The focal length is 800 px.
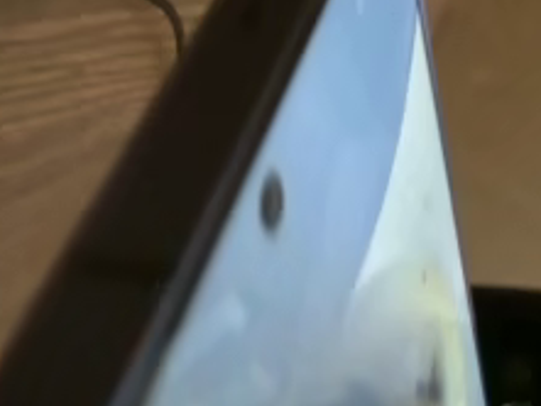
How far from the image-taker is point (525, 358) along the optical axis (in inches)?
8.00

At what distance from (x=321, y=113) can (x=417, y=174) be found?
0.028 meters

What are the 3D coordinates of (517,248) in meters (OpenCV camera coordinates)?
(0.286, 0.052, 0.906)

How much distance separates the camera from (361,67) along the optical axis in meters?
0.070

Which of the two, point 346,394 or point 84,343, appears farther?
point 346,394

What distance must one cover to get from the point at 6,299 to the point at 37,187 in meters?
0.066

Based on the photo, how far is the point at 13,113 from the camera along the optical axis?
332 mm

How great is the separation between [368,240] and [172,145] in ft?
0.092

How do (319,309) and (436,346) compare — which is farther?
(436,346)

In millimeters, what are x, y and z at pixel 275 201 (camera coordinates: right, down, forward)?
(0, 0, 59)

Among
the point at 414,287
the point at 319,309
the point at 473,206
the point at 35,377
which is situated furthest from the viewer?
the point at 473,206

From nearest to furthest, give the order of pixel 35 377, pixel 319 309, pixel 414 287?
pixel 35 377
pixel 319 309
pixel 414 287

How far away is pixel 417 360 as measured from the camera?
0.310 ft

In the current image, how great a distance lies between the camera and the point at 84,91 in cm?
36.6

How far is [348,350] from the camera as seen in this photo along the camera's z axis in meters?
0.077

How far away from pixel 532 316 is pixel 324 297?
0.150m

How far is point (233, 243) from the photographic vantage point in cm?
5.5

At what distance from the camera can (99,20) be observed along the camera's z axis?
347mm

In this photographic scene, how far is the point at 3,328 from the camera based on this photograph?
16.35 inches

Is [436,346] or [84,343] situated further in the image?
[436,346]

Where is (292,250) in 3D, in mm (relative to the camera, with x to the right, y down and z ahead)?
(2, 4, 63)

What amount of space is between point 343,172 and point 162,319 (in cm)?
2.6
